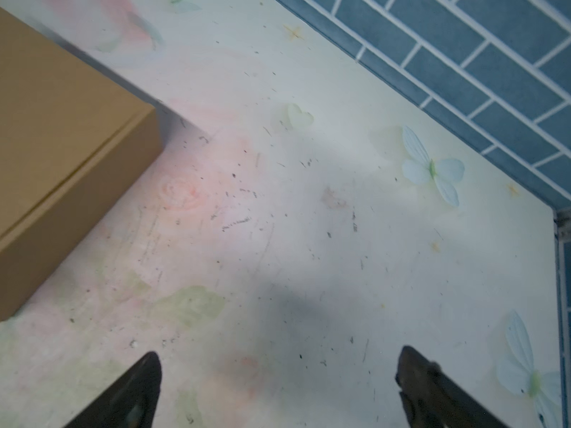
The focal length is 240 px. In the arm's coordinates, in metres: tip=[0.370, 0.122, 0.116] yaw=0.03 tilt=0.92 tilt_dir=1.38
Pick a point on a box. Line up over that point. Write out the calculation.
Box: at (20, 148)
Going straight down, the gripper lands at: (237, 348)
Offset right in the image ≈ -0.144 m
Offset up in the image ≈ 0.100 m
Image right, in the arm's axes = (cos(yaw), sin(yaw)) = (cos(0.03), sin(0.03)) = (1.000, 0.030)
Image up, in the arm's axes = (-sin(yaw), cos(yaw)) = (-0.030, 1.000)
Move = offset right × image right + offset up × image up = -0.144 × (1.000, 0.030) + 0.100 × (-0.030, 1.000) = (-0.147, 0.096) m
Target = tip + move = (0.370, 0.122) + (-0.147, 0.096) = (0.223, 0.218) m
Length of the move = √((-0.147)² + 0.096²) = 0.176 m
Lined up to begin with (within 0.02 m)? 0.176 ≥ 0.02, so no
